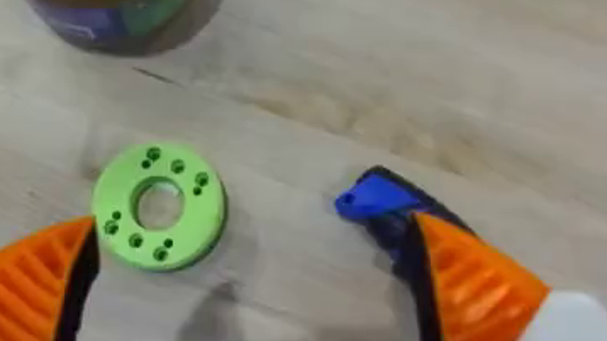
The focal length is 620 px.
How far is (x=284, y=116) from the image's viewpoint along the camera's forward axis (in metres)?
0.454

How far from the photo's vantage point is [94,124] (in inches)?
17.39

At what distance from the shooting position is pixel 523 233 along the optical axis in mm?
444

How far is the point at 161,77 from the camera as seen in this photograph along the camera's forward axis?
455mm

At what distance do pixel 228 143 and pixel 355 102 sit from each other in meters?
0.097

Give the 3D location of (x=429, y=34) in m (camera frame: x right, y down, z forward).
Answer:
(0.092, -0.101, 0.480)

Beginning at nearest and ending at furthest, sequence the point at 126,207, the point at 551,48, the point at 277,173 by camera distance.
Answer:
the point at 126,207
the point at 277,173
the point at 551,48

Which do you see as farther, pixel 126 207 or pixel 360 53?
pixel 360 53

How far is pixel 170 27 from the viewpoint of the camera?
46.6 centimetres

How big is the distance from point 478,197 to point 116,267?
257 millimetres

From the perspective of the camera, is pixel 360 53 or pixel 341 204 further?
pixel 360 53

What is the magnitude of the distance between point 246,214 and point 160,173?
6.7cm

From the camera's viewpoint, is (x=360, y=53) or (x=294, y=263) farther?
(x=360, y=53)

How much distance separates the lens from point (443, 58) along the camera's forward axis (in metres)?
0.475

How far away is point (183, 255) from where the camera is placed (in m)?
0.400

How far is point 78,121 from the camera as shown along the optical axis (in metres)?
0.442

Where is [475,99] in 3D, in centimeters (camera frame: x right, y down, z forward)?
(12.3, -5.1, 46.8)

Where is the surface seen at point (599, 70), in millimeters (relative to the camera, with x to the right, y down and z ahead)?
(213, -72, 482)

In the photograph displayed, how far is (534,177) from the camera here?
455mm

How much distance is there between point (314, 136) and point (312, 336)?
141 mm

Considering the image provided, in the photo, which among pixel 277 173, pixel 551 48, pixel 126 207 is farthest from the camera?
pixel 551 48

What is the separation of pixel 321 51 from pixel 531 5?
162 millimetres

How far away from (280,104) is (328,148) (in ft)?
0.156
